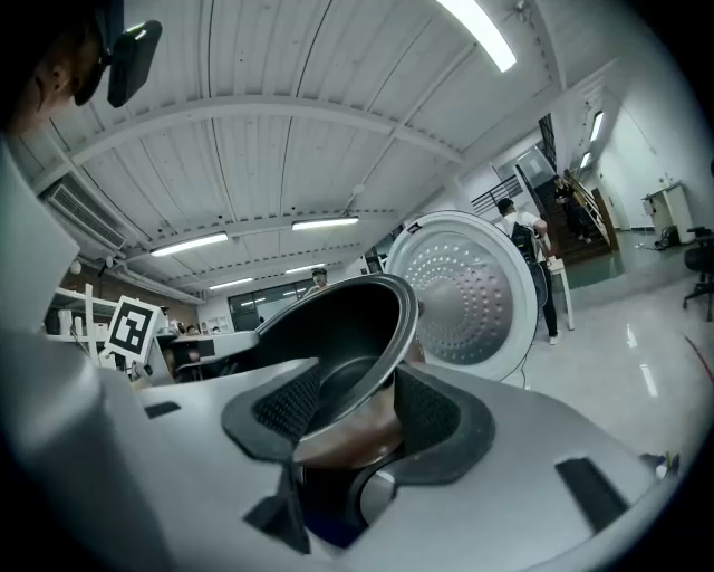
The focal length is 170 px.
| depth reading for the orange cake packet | orange cake packet not visible |
| point [401, 247] distance from the open lid near [473, 285] | 140 mm |
